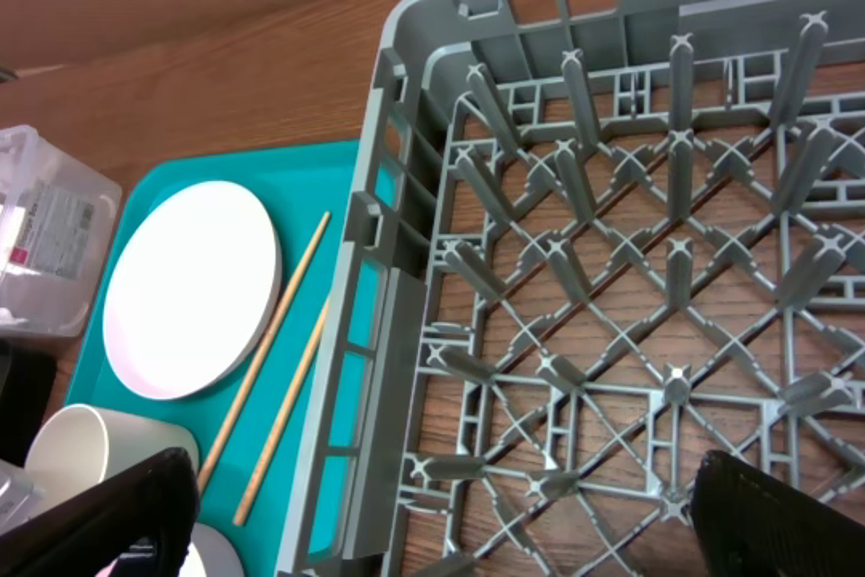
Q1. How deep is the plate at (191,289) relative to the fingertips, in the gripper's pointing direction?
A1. 0.336 meters

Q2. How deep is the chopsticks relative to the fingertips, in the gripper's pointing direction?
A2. 0.273 meters

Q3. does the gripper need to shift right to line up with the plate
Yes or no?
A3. no

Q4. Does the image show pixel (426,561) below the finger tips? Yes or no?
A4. yes

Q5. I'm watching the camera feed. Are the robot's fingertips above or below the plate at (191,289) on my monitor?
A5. below

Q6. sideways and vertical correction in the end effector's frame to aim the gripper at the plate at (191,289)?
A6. left: 0.221 meters / down: 0.118 meters

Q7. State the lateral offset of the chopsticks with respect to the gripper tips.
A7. left: 0.135 meters

